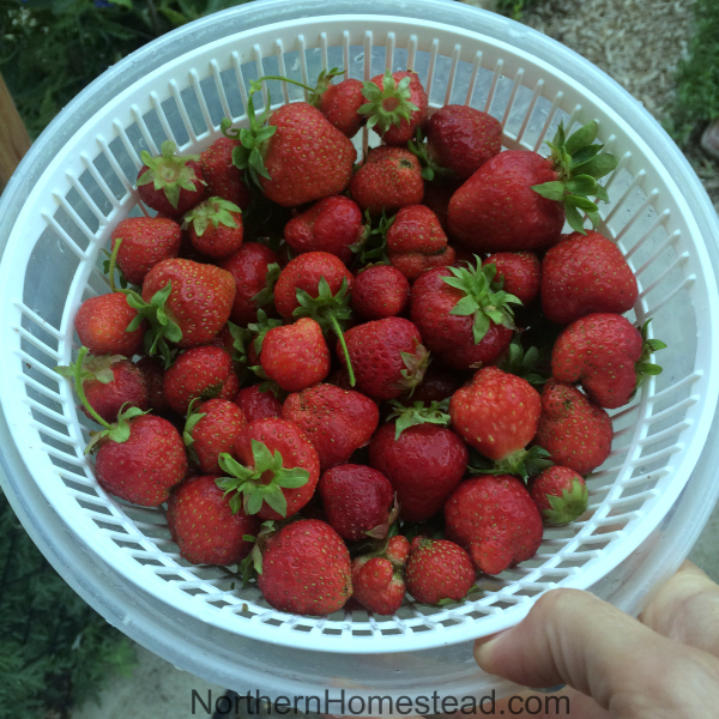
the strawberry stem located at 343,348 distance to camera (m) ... 0.339
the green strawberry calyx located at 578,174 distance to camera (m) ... 0.342
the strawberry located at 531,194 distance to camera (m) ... 0.340
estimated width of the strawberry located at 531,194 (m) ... 0.034
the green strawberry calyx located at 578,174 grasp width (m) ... 0.034
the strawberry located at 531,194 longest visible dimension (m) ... 0.060
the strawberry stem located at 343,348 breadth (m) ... 0.002
